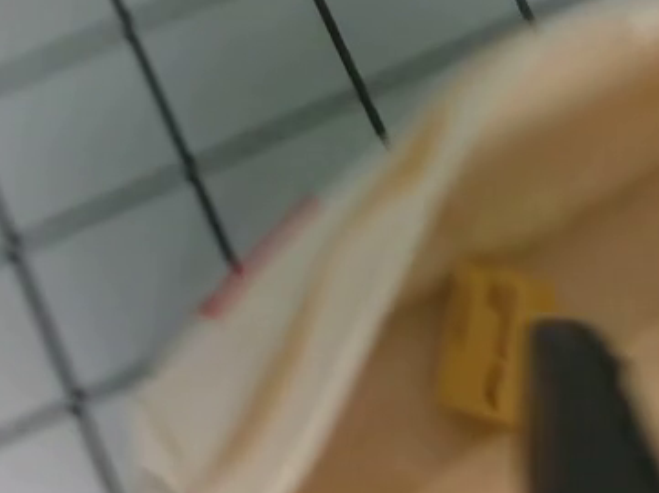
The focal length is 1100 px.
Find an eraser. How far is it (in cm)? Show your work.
Position in the image: (488, 344)
Edge pixels: (463, 417), (509, 270)
Span in the image = sqrt((509 - 463)**2 + (417 - 270)**2) = 154 px
Actual span ~ 3.8 cm
Depth = focal length * actual span / span in the image = 1100 * 3.8 / 154 = 27.1 cm
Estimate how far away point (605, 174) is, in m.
0.289
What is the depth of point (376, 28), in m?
0.305
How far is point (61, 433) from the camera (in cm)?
28.3
